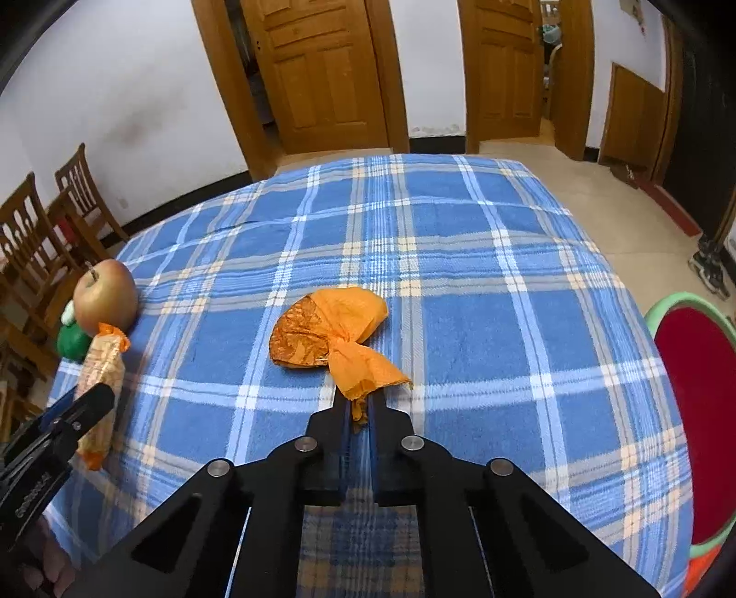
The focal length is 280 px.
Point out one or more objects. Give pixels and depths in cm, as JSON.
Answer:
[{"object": "crumpled orange wrapper", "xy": [331, 329], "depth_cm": 13.0}, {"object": "tabletop", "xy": [483, 258], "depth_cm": 16.8}]

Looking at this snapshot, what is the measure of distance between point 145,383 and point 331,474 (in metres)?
0.163

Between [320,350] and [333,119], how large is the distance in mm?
1930

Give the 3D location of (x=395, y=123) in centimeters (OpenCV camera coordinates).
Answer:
(19.4, -109.3, 135.3)

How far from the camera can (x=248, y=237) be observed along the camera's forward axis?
0.735ft

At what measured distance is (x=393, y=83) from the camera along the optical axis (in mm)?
1145

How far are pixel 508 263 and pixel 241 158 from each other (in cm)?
177.6

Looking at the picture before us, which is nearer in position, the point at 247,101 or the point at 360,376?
the point at 360,376

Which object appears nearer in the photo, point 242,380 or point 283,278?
point 242,380

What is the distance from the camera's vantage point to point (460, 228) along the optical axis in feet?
0.606

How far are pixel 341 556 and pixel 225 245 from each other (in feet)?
0.785

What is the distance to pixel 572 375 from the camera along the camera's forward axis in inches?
4.47

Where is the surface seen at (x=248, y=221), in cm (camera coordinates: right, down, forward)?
(-10.5, -8.7, 24.0)

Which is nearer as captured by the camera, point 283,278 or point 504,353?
point 504,353

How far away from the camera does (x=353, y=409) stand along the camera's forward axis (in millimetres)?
111

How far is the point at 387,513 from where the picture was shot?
9.4 centimetres

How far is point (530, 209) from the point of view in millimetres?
191

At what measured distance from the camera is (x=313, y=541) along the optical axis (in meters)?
0.089
